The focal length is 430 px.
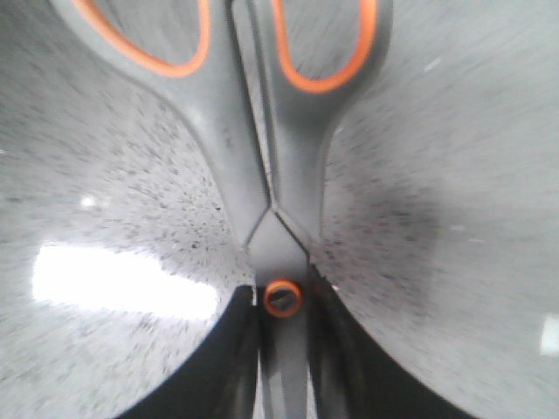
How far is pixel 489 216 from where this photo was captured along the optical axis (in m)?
0.23

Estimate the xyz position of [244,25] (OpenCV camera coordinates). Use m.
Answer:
(-0.016, -0.084, 0.210)

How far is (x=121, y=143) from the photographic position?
0.695ft

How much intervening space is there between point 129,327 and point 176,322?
0.075ft

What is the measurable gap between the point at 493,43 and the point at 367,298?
5.87 inches

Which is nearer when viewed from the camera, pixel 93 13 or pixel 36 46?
pixel 93 13

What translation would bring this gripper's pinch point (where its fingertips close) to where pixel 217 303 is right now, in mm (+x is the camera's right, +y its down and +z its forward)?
(-33, 21, 103)

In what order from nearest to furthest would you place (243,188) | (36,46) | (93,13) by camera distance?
(93,13), (243,188), (36,46)

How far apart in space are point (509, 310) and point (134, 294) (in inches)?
7.73

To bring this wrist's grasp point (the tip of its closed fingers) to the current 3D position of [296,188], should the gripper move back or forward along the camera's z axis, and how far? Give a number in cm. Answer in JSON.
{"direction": "back", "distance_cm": 2.0}

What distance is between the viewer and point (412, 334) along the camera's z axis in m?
0.23

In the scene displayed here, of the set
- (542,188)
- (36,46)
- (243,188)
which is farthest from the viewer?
(542,188)

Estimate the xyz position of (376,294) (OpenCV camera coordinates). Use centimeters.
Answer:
(5.2, 5.0, 22.6)

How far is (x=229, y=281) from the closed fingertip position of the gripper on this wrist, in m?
0.11

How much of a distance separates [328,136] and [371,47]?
20mm

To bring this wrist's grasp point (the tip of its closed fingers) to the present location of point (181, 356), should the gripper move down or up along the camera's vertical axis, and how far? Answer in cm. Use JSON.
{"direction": "down", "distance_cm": 4.7}

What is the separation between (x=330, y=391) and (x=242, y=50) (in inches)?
6.89

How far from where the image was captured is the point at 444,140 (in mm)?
227

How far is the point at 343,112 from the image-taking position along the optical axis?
93 millimetres

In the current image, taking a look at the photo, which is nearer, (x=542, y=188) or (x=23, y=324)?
(x=23, y=324)

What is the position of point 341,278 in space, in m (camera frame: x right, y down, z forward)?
(0.034, 0.041, 0.224)

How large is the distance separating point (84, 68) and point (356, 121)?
0.14 meters

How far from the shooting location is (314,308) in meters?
0.10

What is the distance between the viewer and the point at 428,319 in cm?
22.9

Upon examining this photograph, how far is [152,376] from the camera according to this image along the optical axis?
217 millimetres

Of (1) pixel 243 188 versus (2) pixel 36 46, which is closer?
(1) pixel 243 188

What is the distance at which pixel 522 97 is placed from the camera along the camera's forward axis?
0.755 ft
